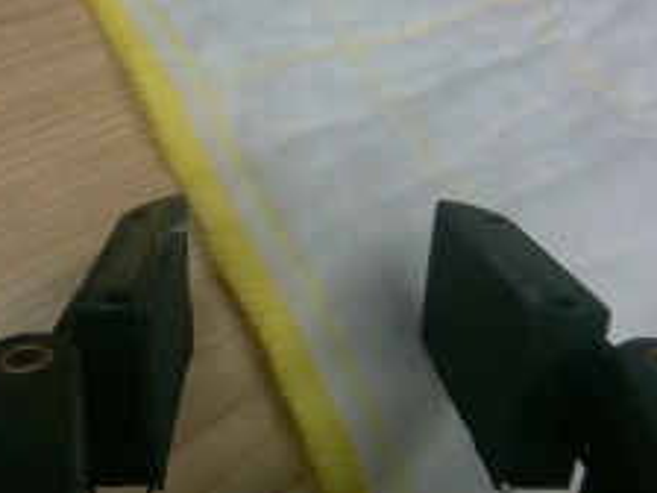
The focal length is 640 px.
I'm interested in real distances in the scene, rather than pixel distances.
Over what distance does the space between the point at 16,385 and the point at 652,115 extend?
139 millimetres

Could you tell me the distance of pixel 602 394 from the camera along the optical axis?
0.234ft

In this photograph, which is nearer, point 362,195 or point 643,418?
point 643,418

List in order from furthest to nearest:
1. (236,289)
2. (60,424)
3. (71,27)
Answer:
1. (71,27)
2. (236,289)
3. (60,424)

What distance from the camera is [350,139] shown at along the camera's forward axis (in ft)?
0.430

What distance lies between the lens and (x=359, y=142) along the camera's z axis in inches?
5.17

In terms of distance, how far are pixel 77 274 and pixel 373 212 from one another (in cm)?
5.6

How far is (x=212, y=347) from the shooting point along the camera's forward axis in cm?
10.6

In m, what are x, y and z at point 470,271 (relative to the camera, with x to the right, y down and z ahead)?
(0.018, 0.003, 0.084)

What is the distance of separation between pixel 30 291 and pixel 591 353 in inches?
3.39

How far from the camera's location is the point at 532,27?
6.10 inches

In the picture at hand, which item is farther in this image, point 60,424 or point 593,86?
point 593,86

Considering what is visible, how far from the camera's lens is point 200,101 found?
0.427 ft

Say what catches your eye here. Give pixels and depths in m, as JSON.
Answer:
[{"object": "yellow hem", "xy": [218, 233], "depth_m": 0.116}]

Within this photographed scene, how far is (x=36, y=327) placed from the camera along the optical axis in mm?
102

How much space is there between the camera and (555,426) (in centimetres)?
7.5

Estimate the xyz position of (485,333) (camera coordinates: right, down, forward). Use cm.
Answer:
(1.9, 1.0, 8.0)

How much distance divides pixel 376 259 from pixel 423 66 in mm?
51
